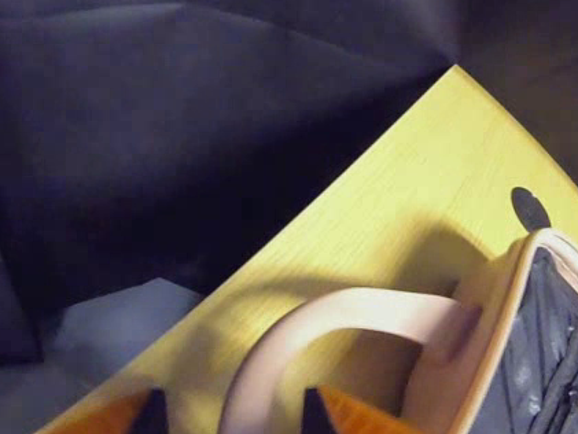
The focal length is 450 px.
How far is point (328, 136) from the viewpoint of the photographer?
0.496 meters

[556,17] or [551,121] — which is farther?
[551,121]

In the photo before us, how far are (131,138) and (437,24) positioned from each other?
0.328 m

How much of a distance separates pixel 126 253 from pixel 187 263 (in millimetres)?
106

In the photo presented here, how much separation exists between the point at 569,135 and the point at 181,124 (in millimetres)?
401

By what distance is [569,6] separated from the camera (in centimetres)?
27.3

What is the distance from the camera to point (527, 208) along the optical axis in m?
0.342

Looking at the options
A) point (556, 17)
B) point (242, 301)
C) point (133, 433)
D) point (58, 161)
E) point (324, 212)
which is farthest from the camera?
point (58, 161)

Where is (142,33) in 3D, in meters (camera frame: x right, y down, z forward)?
(-0.121, -0.175, 0.324)

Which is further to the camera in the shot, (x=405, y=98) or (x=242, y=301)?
(x=405, y=98)

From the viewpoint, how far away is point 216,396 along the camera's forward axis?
0.492ft

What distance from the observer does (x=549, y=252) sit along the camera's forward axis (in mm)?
217

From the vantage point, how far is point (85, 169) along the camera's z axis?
41.2cm

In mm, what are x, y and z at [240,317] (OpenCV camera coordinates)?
(-19, 47, 174)

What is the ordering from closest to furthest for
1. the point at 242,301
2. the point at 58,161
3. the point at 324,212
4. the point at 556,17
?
the point at 242,301
the point at 324,212
the point at 556,17
the point at 58,161

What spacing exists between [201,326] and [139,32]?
0.289 m

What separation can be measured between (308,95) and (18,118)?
287 millimetres

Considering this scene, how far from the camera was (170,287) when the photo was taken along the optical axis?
2.245 ft

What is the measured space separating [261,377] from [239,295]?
5.7 cm

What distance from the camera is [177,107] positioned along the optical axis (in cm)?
40.5

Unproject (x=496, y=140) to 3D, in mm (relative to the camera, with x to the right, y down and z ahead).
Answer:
(196, -77, 374)

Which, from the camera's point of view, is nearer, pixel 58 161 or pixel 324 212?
pixel 324 212

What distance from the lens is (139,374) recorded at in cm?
14.2
